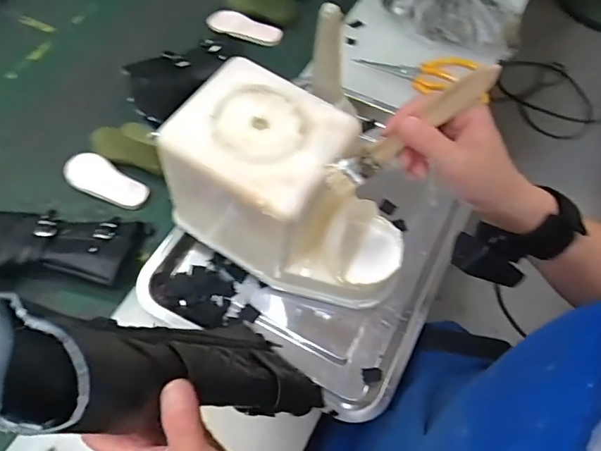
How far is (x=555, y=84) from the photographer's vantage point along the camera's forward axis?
6.338 ft

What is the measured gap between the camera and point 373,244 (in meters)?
0.519

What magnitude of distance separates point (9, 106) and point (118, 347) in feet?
2.082

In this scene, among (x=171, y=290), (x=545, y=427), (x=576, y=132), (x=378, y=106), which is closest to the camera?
(x=545, y=427)

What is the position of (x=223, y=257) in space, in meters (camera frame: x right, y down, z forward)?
(-0.087, 0.036, 0.538)

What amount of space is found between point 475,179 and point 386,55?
454 millimetres

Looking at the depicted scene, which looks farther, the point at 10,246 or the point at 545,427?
the point at 10,246

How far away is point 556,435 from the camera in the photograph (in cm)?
21.5

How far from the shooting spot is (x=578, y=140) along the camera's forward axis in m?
1.808

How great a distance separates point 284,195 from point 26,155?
19.01 inches

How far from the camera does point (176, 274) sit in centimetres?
53.9

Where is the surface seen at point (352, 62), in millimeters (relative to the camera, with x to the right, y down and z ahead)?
(79, -248, 725)

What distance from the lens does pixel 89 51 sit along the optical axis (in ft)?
2.460

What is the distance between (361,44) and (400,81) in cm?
10.2

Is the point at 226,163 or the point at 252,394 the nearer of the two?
the point at 252,394

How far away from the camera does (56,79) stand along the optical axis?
0.736 metres

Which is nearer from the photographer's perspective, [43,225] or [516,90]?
[43,225]

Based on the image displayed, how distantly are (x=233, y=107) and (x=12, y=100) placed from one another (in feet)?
1.625

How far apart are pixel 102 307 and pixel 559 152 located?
1771 mm

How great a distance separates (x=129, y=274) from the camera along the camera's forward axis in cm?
57.7

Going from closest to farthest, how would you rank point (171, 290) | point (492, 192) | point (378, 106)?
point (492, 192)
point (171, 290)
point (378, 106)

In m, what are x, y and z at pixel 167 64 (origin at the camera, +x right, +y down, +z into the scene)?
(-0.201, -0.243, 0.720)

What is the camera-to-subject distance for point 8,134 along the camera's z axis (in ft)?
2.314
